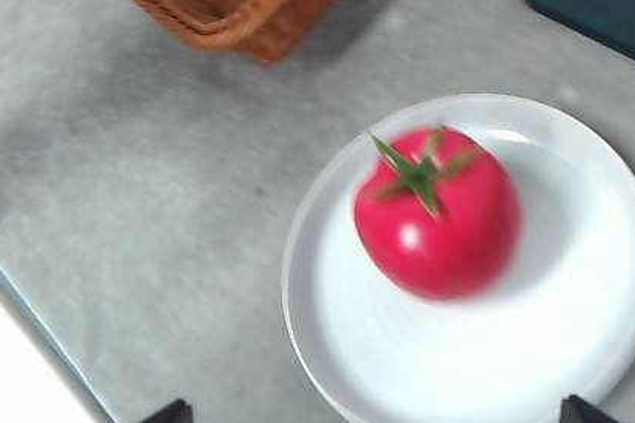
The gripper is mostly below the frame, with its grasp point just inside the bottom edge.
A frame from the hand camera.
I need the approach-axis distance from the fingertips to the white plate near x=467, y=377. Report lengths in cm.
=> Approx. 18.4 cm.
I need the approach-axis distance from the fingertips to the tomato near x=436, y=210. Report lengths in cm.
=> Approx. 18.5 cm.
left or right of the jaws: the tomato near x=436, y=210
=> It's right for the tomato near x=436, y=210.
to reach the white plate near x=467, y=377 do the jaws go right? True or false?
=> true
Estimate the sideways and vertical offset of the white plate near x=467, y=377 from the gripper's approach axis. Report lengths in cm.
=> Move 4.3 cm right and 10.4 cm down.
